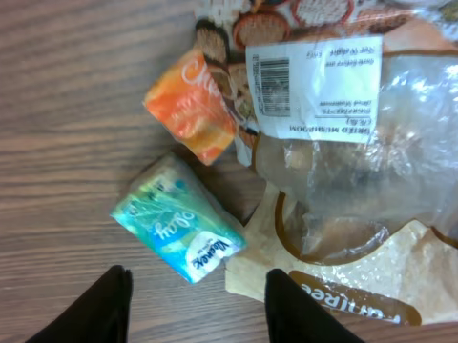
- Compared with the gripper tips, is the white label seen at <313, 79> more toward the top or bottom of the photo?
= top
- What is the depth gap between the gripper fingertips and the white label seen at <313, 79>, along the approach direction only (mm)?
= 52
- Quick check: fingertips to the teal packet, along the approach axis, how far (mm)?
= 84
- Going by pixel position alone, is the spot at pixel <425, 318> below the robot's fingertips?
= yes
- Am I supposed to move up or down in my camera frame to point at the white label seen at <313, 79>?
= up
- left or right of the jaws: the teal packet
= left
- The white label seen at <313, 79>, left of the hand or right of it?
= right
